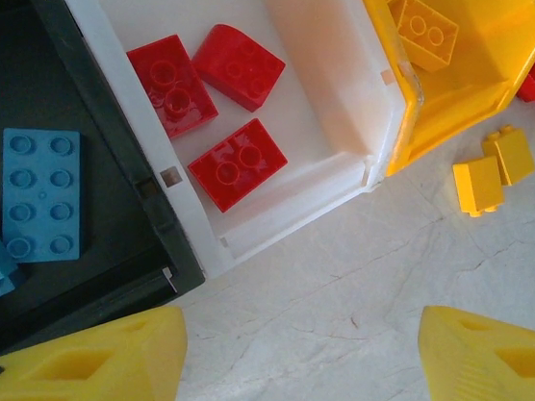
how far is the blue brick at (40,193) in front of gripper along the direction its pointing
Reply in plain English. 9.1 centimeters more.
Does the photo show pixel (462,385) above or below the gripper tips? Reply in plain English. Pixel (462,385) appears below the gripper tips in the photo.
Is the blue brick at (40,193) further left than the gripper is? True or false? true
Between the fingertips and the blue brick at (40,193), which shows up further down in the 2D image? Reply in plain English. The fingertips are further down in the 2D image.
